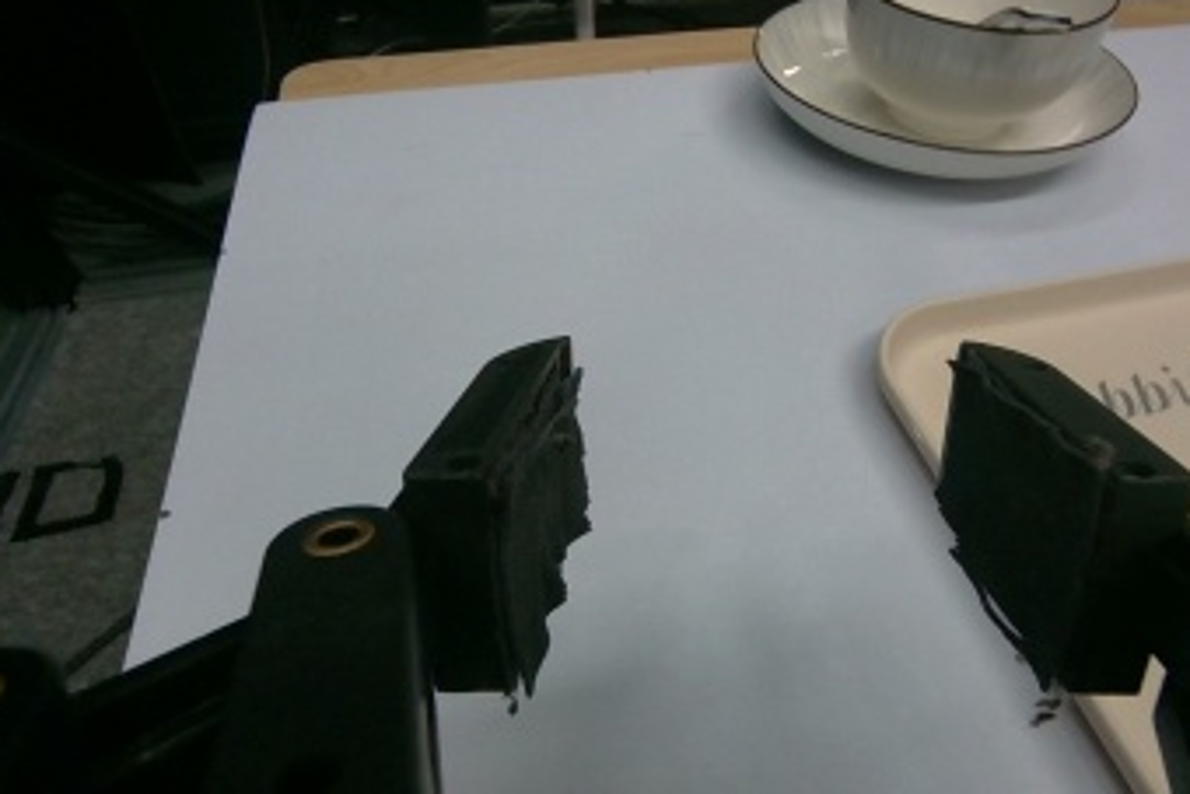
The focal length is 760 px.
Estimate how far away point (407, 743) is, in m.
0.049
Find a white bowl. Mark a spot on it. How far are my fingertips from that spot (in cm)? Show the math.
Where the fingertips would meet: at (758, 425), depth ≈ 11.4 cm
White bowl: at (964, 71), depth ≈ 30.7 cm
Ahead = object depth - fingertip depth = 30.7 - 11.4 = 19.3 cm
Right of the fingertips ≈ 10.0 cm
Down from the fingertips ≈ -13.1 cm
Total distance = √(ahead² + right² + down²) = √(19.3² + 10.0² + (-13.1)²) = 25.4 cm
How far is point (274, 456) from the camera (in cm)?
22.5
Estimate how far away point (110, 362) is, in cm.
113.5
